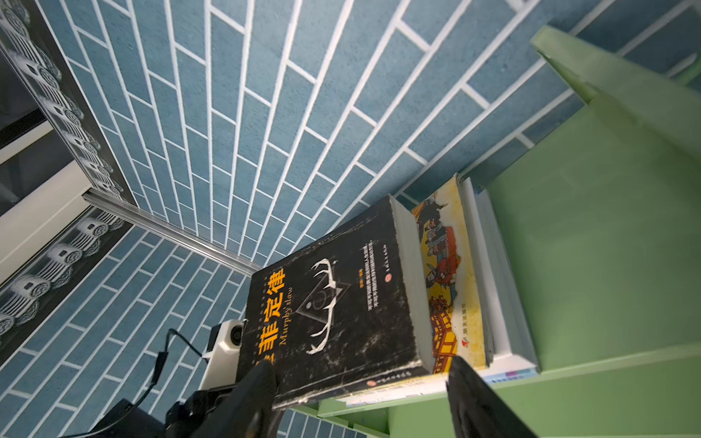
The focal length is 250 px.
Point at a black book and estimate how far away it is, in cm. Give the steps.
Pixel: (339, 323)
Endpoints: (313, 243), (347, 393)
Size in the image = √((347 - 313)² + (393 - 243)²) = 154 px
Physical size ≈ 14.1 cm
Depth = focal length · physical size / size in the image = 250 · 14.1 / 154 = 22.9 cm
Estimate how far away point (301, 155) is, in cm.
36.9
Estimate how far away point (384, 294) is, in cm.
19.9
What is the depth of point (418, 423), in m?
0.414
